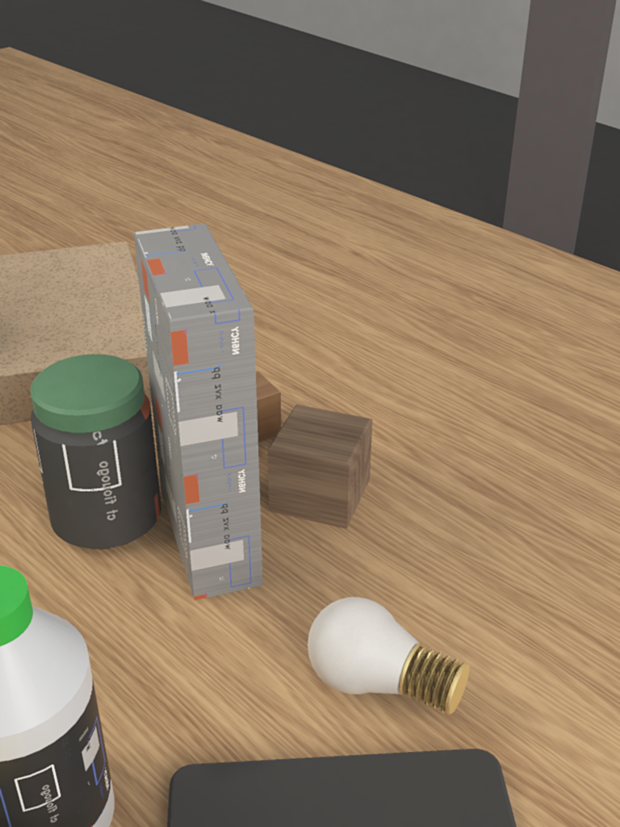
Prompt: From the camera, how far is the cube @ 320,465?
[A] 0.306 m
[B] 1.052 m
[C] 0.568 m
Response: [C]

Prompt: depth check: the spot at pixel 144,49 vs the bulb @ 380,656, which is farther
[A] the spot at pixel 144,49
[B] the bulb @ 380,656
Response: [A]

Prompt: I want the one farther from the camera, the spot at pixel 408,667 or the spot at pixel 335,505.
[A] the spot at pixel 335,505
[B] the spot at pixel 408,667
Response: [A]

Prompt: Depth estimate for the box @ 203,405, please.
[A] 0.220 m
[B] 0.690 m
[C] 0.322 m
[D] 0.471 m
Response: [D]

